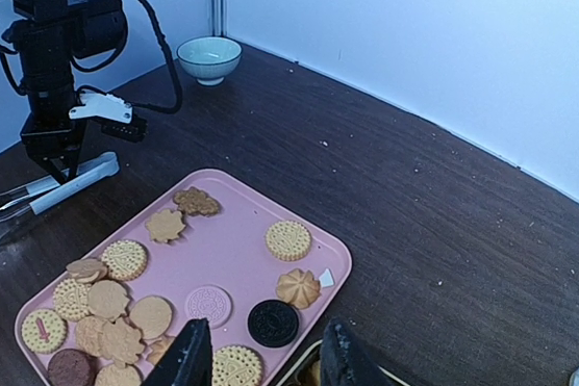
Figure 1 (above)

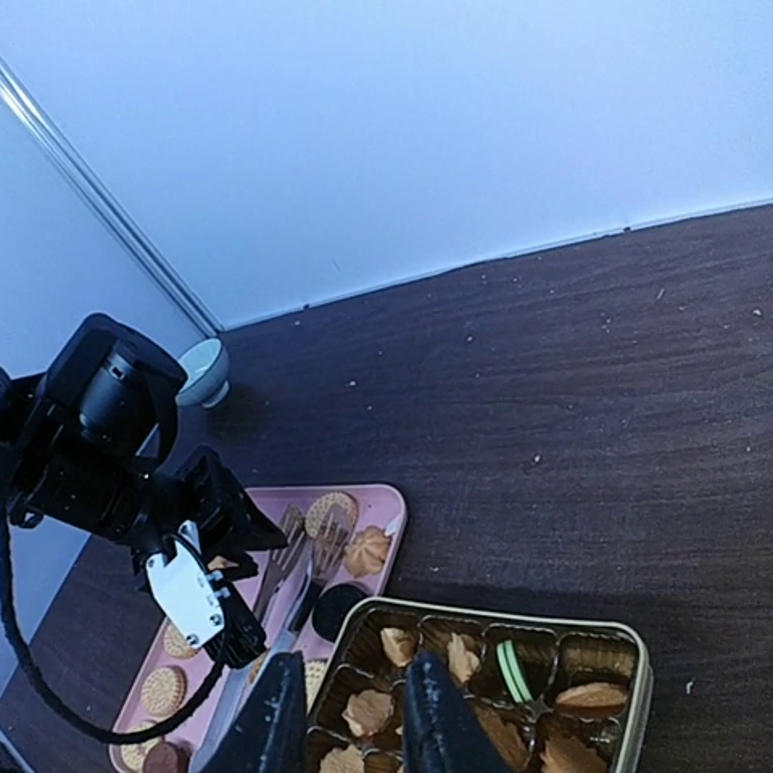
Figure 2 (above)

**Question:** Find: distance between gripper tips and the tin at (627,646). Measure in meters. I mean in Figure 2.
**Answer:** 0.202 meters.

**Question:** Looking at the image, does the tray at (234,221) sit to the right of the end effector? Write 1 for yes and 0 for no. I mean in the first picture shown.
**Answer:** 0

